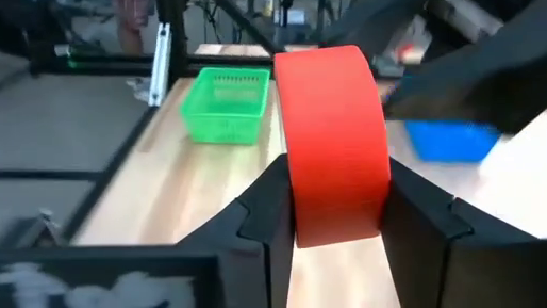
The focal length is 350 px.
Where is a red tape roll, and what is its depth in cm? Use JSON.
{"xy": [332, 110], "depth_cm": 8.7}
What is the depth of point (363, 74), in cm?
9.3
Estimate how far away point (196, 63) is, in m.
0.682
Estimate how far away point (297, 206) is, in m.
0.086
